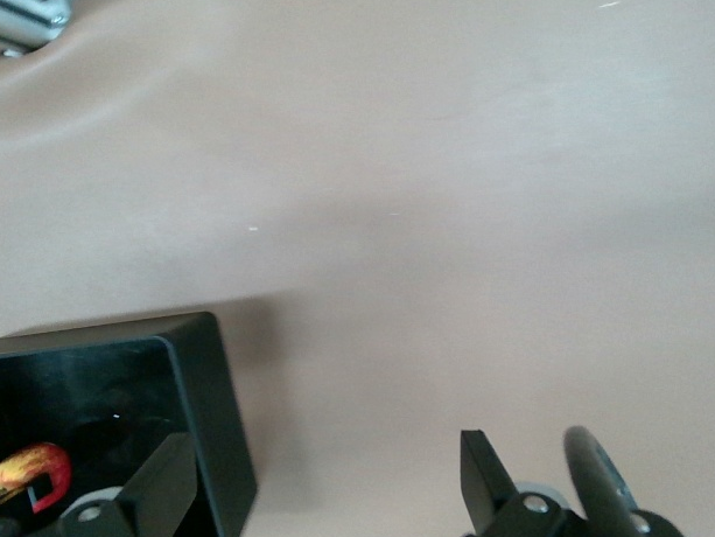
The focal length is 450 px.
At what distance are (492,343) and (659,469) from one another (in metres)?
0.21

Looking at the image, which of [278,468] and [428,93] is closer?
[428,93]

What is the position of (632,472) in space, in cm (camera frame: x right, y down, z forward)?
(27.2, 20.1, 44.0)

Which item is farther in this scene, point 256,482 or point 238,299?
point 256,482

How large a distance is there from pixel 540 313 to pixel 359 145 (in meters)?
0.23

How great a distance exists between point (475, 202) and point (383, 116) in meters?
0.12

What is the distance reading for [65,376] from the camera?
48.9 centimetres

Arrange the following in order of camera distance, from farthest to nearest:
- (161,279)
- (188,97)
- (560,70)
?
(161,279)
(188,97)
(560,70)

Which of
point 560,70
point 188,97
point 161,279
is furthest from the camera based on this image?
point 161,279

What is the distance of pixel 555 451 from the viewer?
44.8 centimetres

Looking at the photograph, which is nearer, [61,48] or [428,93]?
[428,93]

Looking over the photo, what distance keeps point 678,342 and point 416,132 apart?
30.7 centimetres

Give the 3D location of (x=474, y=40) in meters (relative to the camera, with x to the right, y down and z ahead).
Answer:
(0.100, -0.196, 0.387)

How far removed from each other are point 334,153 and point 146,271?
9.33 inches

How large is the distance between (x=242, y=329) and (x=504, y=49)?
36.4cm

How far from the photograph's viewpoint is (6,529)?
96 millimetres

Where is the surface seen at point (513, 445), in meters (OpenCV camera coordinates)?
(0.159, 0.180, 0.455)

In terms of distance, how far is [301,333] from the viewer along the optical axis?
0.47 meters

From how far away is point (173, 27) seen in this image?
1.388 feet

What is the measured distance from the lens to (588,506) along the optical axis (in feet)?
0.46

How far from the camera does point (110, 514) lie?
0.10 m

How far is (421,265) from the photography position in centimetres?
43.3

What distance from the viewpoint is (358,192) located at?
1.405ft
